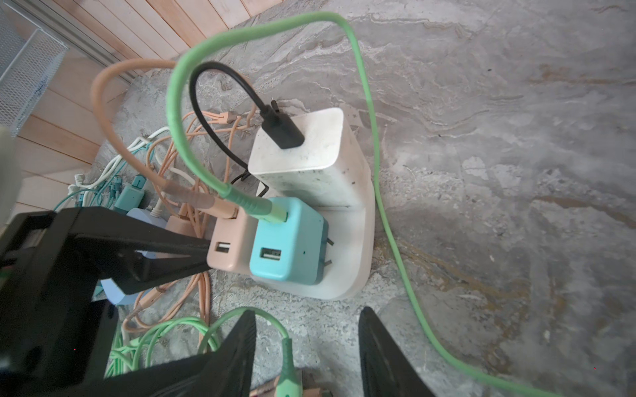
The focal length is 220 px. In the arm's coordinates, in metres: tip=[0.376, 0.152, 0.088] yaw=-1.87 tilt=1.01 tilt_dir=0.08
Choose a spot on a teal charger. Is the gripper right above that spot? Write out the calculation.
Teal charger: pixel (289, 241)
Where the gripper would land: (354, 314)
Offset right in the picture ≈ -0.005 m
Offset up in the picture ≈ 0.032 m
Picture right, in the arm's axes = (cos(yaw), sin(yaw)) = (cos(-1.87), sin(-1.87)) = (-0.295, -0.956)
Picture up, in the arm's axes = (-sin(yaw), cos(yaw)) = (0.956, -0.295)
Move = offset right * picture right + offset up * picture up = -0.005 * (-0.295, -0.956) + 0.032 * (0.956, -0.295) = (0.032, -0.005) m
Goal = tip + move = (0.376, 0.152) + (0.032, -0.005) = (0.408, 0.147) m
Length of the move = sqrt(0.032^2 + (-0.005)^2) = 0.032 m
Lined up (within 0.02 m)? 0.032 >= 0.02, so no
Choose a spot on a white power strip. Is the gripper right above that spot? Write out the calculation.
White power strip: pixel (347, 271)
Where the gripper would land: (354, 314)
Offset right in the picture ≈ 0.009 m (measured parallel to the ground, though from here the point appears left of the landing spot)
Offset up in the picture ≈ 0.022 m
Picture right, in the arm's axes = (cos(yaw), sin(yaw)) = (cos(-1.87), sin(-1.87)) = (-0.295, -0.956)
Picture up, in the arm's axes = (-sin(yaw), cos(yaw)) = (0.956, -0.295)
Move = offset right * picture right + offset up * picture up = 0.009 * (-0.295, -0.956) + 0.022 * (0.956, -0.295) = (0.018, -0.015) m
Goal = tip + move = (0.376, 0.152) + (0.018, -0.015) = (0.394, 0.137) m
Length of the move = sqrt(0.018^2 + (-0.015)^2) = 0.023 m
Lined up (within 0.02 m)? 0.023 >= 0.02, so no
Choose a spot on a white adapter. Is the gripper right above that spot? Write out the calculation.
White adapter: pixel (321, 142)
Where the gripper would land: (354, 314)
Offset right in the picture ≈ 0.019 m (measured parallel to the ground, though from here the point appears left of the landing spot)
Offset up in the picture ≈ 0.070 m
Picture right, in the arm's axes = (cos(yaw), sin(yaw)) = (cos(-1.87), sin(-1.87)) = (-0.295, -0.956)
Picture up, in the arm's axes = (-sin(yaw), cos(yaw)) = (0.956, -0.295)
Move = offset right * picture right + offset up * picture up = 0.019 * (-0.295, -0.956) + 0.070 * (0.956, -0.295) = (0.061, -0.039) m
Goal = tip + move = (0.376, 0.152) + (0.061, -0.039) = (0.437, 0.113) m
Length of the move = sqrt(0.061^2 + (-0.039)^2) = 0.072 m
Lined up (within 0.02 m)? 0.072 >= 0.02, so no
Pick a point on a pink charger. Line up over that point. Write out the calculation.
Pink charger: pixel (229, 241)
Where the gripper would land: (354, 314)
Offset right in the picture ≈ -0.043 m
Offset up in the picture ≈ 0.036 m
Picture right, in the arm's axes = (cos(yaw), sin(yaw)) = (cos(-1.87), sin(-1.87)) = (-0.295, -0.956)
Picture up, in the arm's axes = (-sin(yaw), cos(yaw)) = (0.956, -0.295)
Move = offset right * picture right + offset up * picture up = -0.043 * (-0.295, -0.956) + 0.036 * (0.956, -0.295) = (0.047, 0.030) m
Goal = tip + move = (0.376, 0.152) + (0.047, 0.030) = (0.423, 0.182) m
Length of the move = sqrt(0.047^2 + 0.030^2) = 0.056 m
Already lined up (within 0.02 m)? 0.056 >= 0.02, so no
